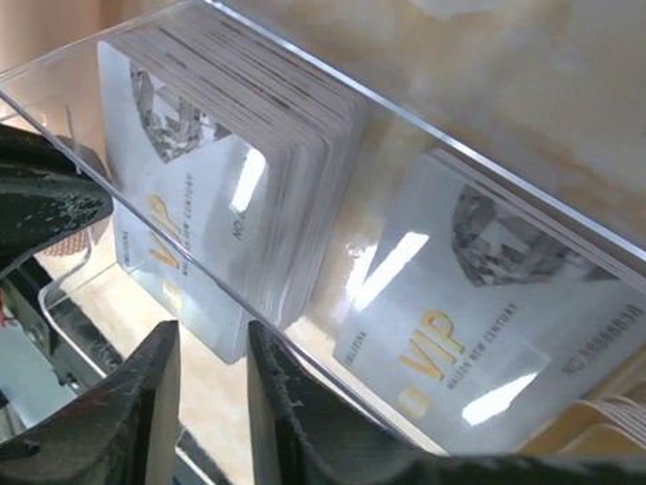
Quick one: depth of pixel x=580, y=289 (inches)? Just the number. 4.8
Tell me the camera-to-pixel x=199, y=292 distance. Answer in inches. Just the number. 6.6
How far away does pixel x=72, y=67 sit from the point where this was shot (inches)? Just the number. 6.3
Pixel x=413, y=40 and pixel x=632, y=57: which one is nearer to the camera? pixel x=632, y=57
